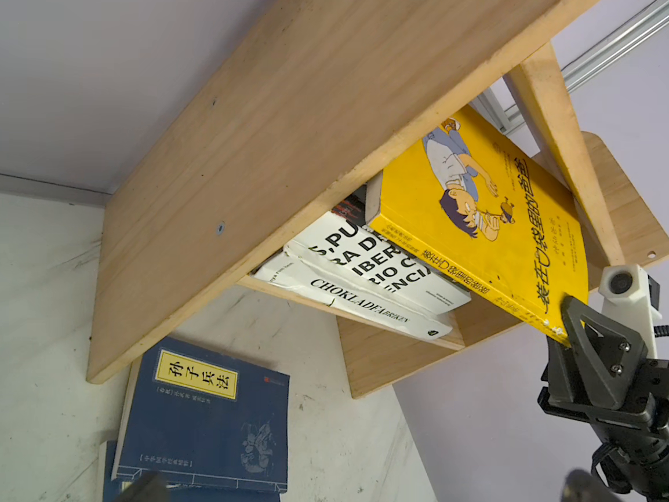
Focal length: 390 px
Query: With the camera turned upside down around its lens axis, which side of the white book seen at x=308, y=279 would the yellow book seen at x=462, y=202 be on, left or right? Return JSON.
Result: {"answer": "left"}
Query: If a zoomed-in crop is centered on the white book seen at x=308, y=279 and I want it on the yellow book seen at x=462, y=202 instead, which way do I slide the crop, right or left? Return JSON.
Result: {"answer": "right"}
